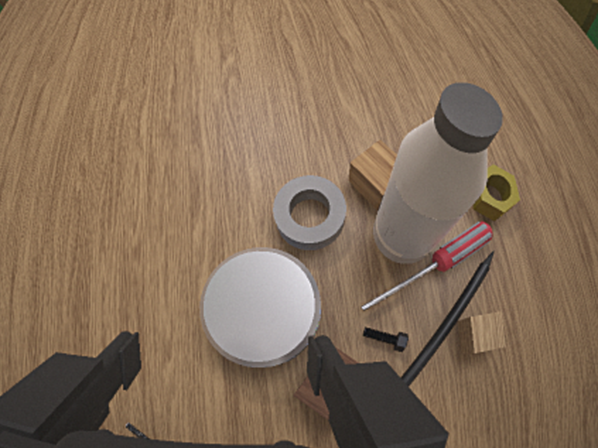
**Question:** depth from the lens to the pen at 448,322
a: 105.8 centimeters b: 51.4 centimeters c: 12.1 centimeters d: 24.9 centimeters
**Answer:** d

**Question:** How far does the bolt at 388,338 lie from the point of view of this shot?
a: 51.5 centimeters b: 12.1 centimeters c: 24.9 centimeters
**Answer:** c

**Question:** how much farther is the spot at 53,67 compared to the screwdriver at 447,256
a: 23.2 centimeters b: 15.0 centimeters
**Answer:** b

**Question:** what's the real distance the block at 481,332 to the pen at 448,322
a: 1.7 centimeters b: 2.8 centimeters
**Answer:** b

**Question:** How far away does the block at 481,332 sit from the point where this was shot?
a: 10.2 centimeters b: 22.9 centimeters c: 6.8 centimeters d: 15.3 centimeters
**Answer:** b

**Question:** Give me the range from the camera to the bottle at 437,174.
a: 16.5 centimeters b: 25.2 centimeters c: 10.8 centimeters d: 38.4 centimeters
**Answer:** a

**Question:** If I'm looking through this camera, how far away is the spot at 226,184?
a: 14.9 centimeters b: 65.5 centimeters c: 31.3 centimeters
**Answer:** c

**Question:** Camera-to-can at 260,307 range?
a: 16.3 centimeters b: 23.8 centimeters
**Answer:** b

